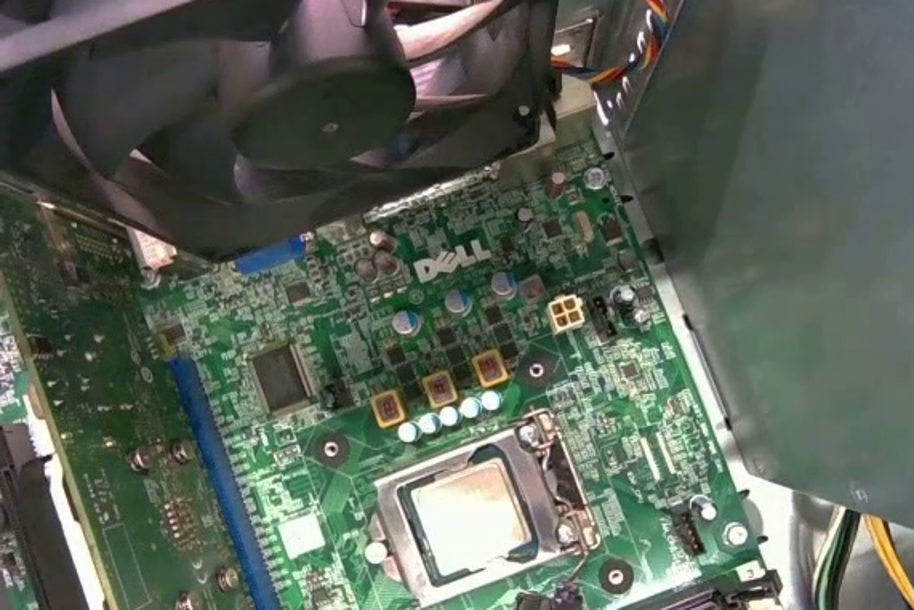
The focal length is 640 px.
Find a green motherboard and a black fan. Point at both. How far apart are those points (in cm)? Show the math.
Green motherboard: pixel (453, 425), depth ≈ 21.5 cm
Black fan: pixel (290, 100), depth ≈ 11.1 cm
Offset across the image ≈ 7.1 cm
Depth offset = 21.5 - 11.1 = 10.4 cm
Total distance = √(offset across the image² + depth offset²) = √(7.1² + 10.4²) = 12.6 cm
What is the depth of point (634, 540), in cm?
21.7
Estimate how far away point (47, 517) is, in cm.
14.6
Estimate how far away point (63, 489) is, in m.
0.14
